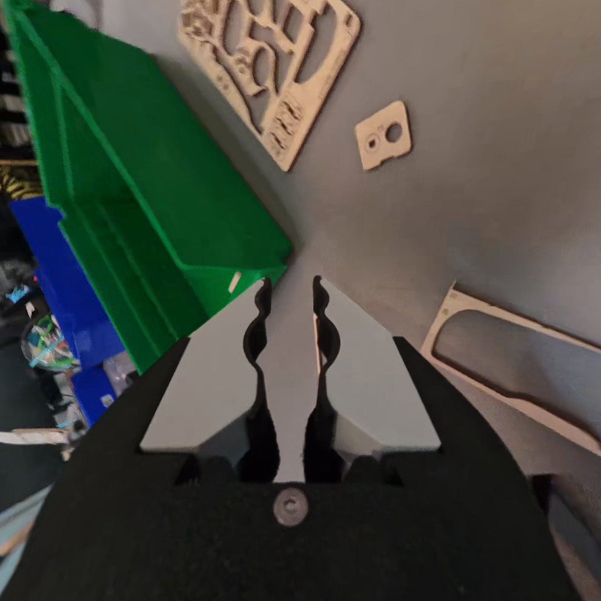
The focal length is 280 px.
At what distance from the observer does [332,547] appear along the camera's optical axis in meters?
0.043

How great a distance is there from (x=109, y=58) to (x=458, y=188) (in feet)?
0.959

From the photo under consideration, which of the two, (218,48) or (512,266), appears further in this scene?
(218,48)

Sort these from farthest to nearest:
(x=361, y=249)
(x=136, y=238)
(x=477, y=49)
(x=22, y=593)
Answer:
(x=136, y=238), (x=361, y=249), (x=477, y=49), (x=22, y=593)

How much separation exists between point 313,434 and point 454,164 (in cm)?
25.9

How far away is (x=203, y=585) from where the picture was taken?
0.129 feet

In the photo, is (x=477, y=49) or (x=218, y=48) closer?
(x=477, y=49)

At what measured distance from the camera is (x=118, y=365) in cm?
83.8

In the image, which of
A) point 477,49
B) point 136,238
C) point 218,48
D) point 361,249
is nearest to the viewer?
point 477,49

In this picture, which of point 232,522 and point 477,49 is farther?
point 477,49

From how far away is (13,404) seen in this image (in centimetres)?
259.4

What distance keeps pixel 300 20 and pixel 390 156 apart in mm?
101

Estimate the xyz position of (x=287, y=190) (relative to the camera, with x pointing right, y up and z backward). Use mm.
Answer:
(-11, 85, -223)

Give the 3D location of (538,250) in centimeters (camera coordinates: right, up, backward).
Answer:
(10.9, 2.2, -13.2)

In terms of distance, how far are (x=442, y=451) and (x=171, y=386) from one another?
0.069 m

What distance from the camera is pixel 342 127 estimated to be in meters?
0.178

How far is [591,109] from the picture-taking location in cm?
11.1

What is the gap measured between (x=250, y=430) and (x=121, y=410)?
1.29 inches

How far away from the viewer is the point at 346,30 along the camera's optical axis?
15.5 cm

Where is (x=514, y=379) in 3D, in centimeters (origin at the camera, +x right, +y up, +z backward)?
(11.5, -4.3, -15.3)

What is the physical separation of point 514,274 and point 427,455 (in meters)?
0.120

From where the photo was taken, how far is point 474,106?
133 mm

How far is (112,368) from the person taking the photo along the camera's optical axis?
892 millimetres
